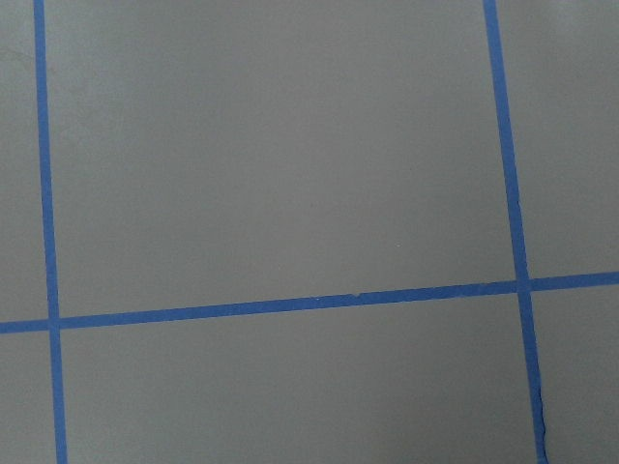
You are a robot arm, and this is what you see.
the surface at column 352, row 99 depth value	382 millimeters.
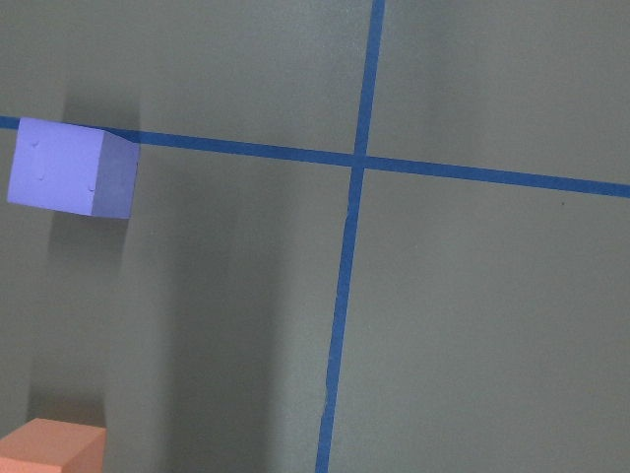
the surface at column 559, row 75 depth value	363 millimeters.
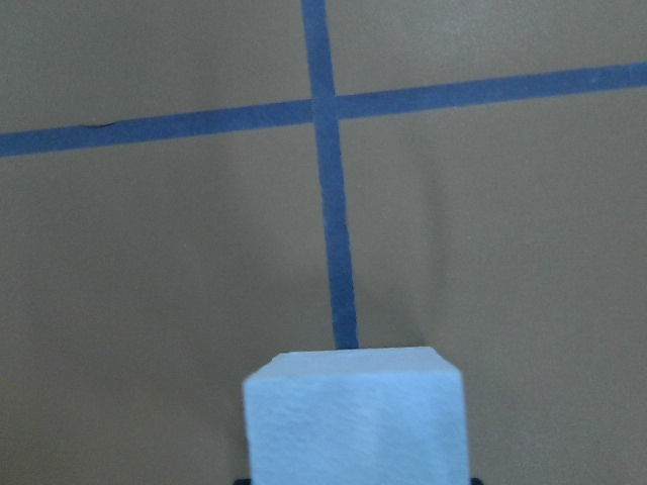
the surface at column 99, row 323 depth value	205 millimeters.
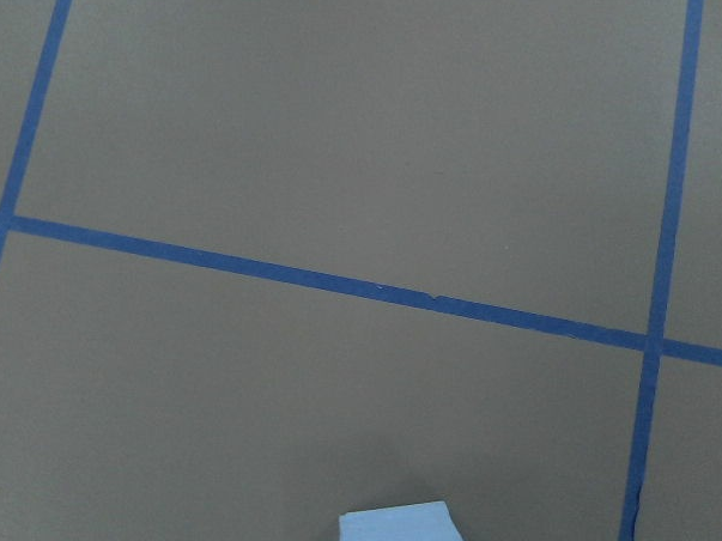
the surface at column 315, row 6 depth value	359 millimeters.
